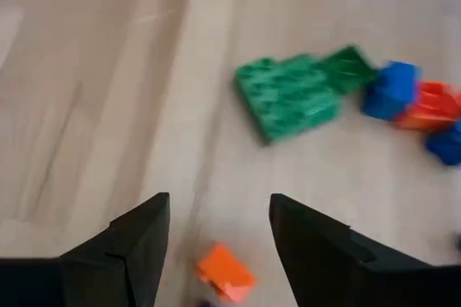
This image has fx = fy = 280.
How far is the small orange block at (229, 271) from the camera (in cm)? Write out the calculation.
Actual span ~ 2.1 cm
Edges: (214, 287), (239, 262)
Span in pixels = sqrt((239 - 214)**2 + (287 - 262)**2) = 35 px
Distance from the camera = focal length * actual span / span in pixels = 280 * 2.1 / 35 = 16.8 cm
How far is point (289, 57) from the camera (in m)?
0.23
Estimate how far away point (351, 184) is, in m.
0.21
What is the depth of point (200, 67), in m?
0.23
